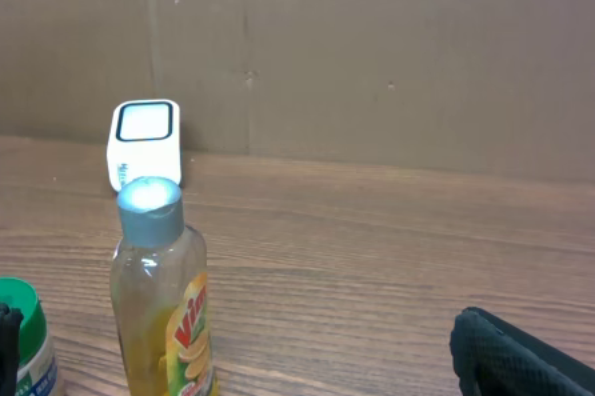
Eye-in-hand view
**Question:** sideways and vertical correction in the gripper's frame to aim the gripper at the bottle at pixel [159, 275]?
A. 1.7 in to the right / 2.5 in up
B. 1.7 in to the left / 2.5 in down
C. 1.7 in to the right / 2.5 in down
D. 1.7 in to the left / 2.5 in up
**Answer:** B. 1.7 in to the left / 2.5 in down

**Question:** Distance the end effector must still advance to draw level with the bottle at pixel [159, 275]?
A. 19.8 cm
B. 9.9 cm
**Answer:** B. 9.9 cm

